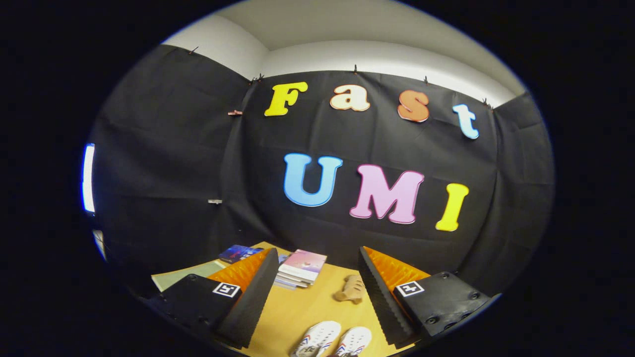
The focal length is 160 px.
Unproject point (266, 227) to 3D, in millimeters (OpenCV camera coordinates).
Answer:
(-390, 347, 1065)

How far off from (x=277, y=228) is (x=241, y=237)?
38.2 cm

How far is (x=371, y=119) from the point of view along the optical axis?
0.835 metres

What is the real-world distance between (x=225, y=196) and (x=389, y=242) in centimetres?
116.7

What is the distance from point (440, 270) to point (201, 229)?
5.311ft

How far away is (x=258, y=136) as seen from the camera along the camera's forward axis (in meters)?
1.074

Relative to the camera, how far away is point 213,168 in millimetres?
1009

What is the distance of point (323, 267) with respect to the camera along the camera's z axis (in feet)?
2.488

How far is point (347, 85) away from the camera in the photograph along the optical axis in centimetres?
88.7

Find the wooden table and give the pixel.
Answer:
(302,312)

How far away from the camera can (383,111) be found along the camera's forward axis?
0.810 metres

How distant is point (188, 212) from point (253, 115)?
3.165 ft

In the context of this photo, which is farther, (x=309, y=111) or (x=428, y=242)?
(x=309, y=111)

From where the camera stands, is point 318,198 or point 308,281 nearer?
point 308,281

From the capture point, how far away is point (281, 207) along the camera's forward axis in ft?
3.246

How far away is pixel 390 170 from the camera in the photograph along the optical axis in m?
0.800

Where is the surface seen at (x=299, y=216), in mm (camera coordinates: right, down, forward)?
(-131, 214, 941)

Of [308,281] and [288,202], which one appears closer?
[308,281]
